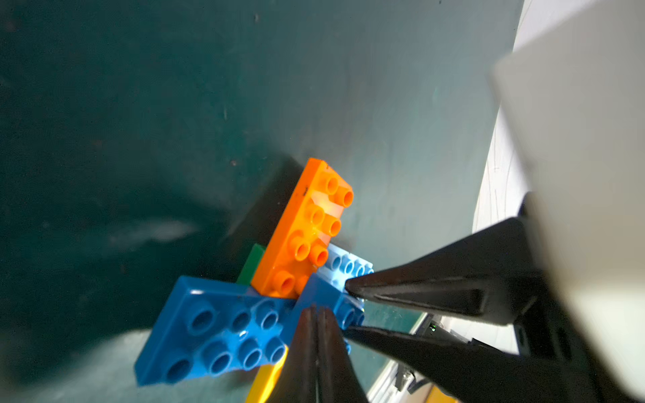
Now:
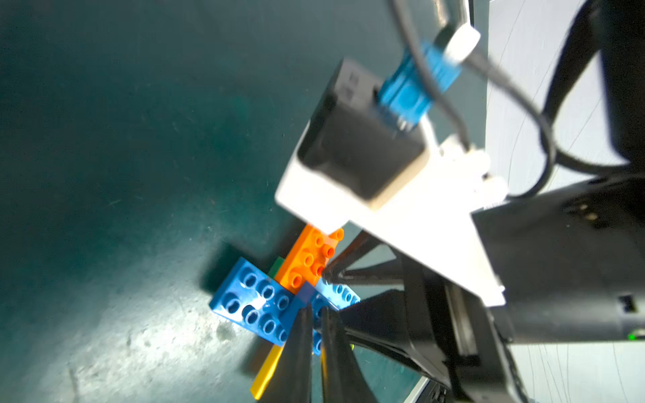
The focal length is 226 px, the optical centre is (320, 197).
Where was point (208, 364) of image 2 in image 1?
out of view
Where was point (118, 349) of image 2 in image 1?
out of view
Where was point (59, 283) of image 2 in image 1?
out of view
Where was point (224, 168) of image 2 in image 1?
[102, 49]
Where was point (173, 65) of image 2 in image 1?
out of view
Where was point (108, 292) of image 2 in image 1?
out of view
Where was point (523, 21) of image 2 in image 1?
out of view
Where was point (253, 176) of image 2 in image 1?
[186, 83]
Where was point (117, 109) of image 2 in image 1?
out of view
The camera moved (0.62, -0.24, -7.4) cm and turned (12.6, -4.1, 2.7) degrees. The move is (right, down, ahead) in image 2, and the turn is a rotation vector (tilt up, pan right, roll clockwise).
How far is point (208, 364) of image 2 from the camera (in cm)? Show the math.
Same point in image 1: out of view, so can't triangulate
Depth by eye ~ 14.6 cm
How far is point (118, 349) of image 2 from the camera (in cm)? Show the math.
Same point in image 1: out of view, so can't triangulate
Depth by eye ~ 11.6 cm
